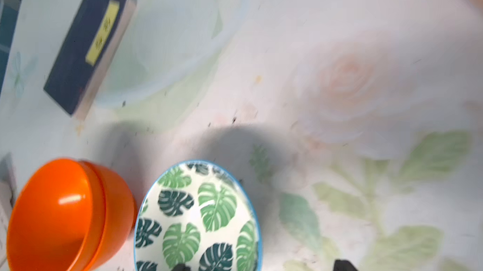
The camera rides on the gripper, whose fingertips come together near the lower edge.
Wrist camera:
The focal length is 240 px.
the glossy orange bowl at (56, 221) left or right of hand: left
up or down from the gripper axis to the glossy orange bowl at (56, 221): down
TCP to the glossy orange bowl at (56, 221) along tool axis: 5.3 inches
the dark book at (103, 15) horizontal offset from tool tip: 9.7 inches to the left
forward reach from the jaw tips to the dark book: 13.9 inches
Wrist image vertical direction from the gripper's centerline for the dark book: up
